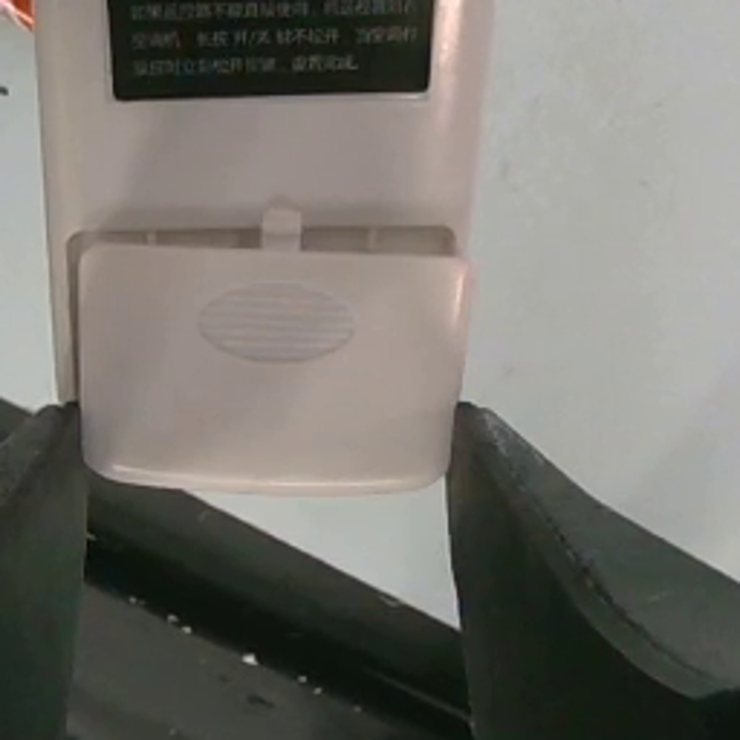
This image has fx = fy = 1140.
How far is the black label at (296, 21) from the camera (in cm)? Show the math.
Real size ≈ 3.7 cm
Opposite edges: (112, 26), (433, 19)
Size in pixels = sqrt((433 - 112)^2 + (26 - 19)^2) = 321 px
Depth = focal length * real size / size in pixels = 1140 * 3.7 / 321 = 13.1 cm
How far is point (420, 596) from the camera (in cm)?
38.2
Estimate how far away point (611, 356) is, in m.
0.35
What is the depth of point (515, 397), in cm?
35.4
